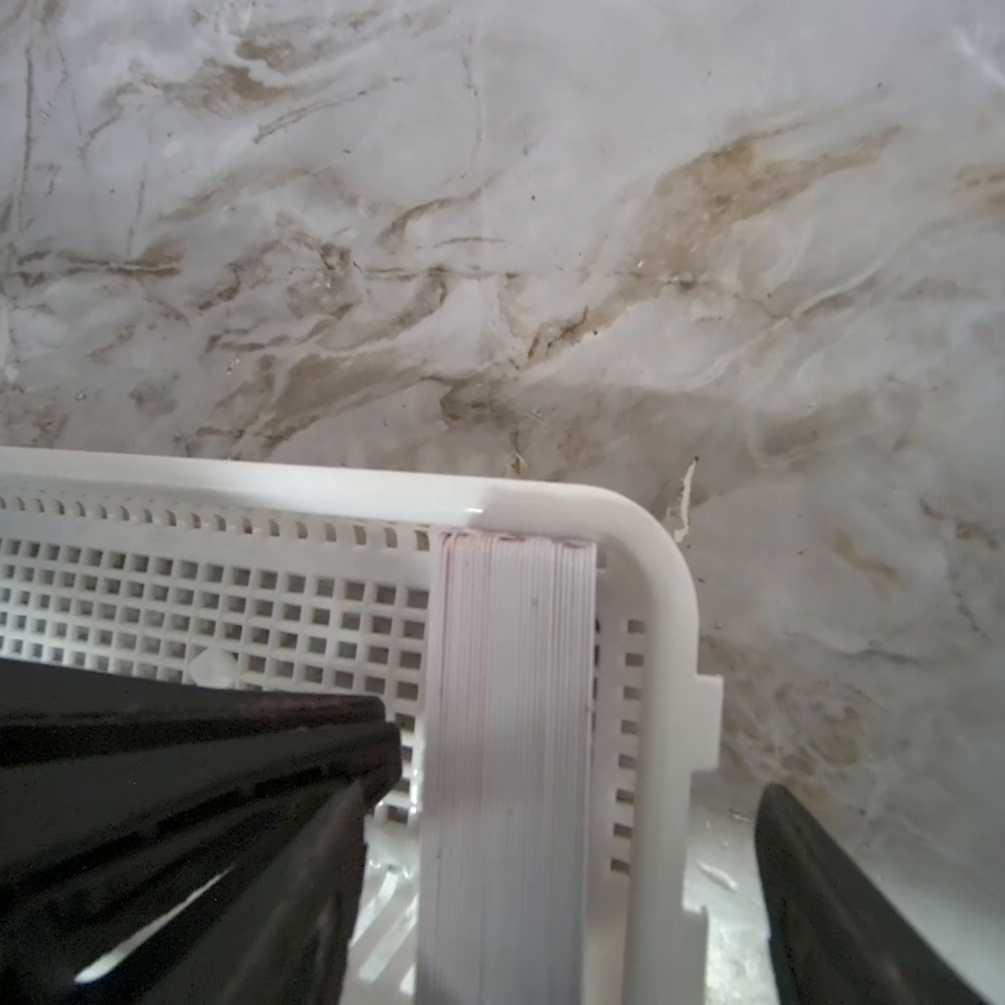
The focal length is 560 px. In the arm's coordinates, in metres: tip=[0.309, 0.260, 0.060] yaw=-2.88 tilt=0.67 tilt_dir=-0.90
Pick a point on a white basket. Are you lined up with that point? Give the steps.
White basket: at (111, 563)
Going straight down, the gripper lands at: (553, 821)
Offset right in the picture ≈ -0.158 m
Offset up in the picture ≈ 0.043 m
Picture right, in the arm's axes = (cos(yaw), sin(yaw)) = (cos(-2.88), sin(-2.88)) = (-0.966, -0.259)
Picture up, in the arm's axes = (-sin(yaw), cos(yaw)) = (0.259, -0.966)
Move = offset right × picture right + offset up × picture up = -0.158 × (-0.966, -0.259) + 0.043 × (0.259, -0.966) = (0.164, -0.001) m
New position = tip + move = (0.309, 0.260) + (0.164, -0.001) = (0.473, 0.259) m
Distance to move = √(0.164² + (-0.001)²) = 0.164 m
Lined up (within 0.02 m)? 0.164 ≥ 0.02, so no
